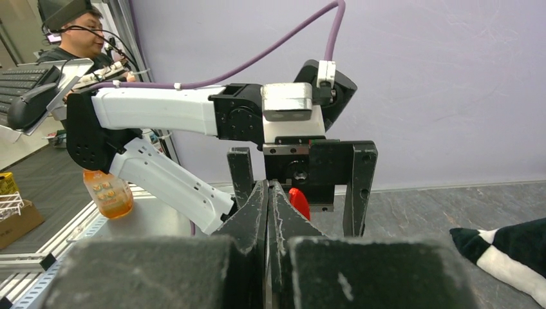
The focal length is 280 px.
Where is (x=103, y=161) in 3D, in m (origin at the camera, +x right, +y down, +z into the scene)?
(-0.243, 0.008, 0.400)

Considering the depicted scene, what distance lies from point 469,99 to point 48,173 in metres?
3.754

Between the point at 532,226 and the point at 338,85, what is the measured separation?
375mm

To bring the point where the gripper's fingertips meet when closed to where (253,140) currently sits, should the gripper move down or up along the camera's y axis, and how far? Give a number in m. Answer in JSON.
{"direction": "up", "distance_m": 0.036}

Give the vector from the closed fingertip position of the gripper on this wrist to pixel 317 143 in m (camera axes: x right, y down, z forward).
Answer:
(0.043, -0.028, 0.107)

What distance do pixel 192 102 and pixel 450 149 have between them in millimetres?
651

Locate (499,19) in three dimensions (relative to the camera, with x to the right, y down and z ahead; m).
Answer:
(0.455, -0.271, 0.551)

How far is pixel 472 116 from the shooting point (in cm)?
64.9

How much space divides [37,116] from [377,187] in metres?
0.725

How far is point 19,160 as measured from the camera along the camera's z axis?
3.446 metres

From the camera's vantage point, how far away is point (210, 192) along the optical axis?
464mm

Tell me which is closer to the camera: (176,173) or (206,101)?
(206,101)

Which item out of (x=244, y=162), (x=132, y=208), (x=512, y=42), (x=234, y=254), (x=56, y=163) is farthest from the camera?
(x=56, y=163)

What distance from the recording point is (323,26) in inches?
23.44

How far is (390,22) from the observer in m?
0.577

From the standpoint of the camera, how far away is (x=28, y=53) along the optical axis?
353.2cm

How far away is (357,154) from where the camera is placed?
0.246 metres

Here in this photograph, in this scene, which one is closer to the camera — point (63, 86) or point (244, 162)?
point (244, 162)

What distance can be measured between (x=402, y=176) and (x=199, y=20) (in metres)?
0.639

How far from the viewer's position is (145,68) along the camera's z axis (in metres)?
0.662

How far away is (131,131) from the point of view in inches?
16.83

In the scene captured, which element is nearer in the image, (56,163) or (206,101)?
(206,101)

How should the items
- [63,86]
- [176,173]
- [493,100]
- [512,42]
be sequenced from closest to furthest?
[176,173] → [63,86] → [512,42] → [493,100]

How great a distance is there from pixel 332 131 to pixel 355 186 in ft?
1.546

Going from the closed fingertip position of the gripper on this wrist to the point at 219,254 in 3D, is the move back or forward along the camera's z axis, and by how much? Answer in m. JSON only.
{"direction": "back", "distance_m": 0.116}

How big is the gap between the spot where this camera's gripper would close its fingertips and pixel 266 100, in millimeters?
104

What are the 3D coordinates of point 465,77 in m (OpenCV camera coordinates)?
(0.430, -0.172, 0.610)
